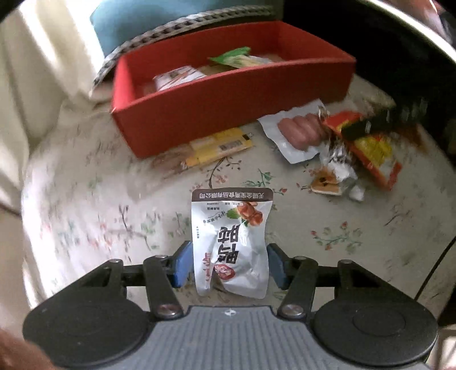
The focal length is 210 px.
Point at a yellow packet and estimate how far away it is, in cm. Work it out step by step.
Position in the image: (217, 148)
Endpoints: (185, 159), (247, 135)
Apparent size = √((247 − 185)² + (159 − 135)²) = 66 px
Physical size ≈ 6.8 cm
Depth = focal length × physical size ÷ apparent size = 210 × 6.8 ÷ 66 = 21.6 cm
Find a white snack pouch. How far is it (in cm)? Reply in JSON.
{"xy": [231, 242], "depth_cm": 14.8}
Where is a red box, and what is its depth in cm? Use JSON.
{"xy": [228, 114], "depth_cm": 20.0}
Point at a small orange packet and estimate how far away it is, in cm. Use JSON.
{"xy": [325, 185], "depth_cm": 18.0}
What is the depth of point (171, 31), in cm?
23.2
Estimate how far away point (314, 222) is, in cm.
17.3
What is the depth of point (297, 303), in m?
0.06
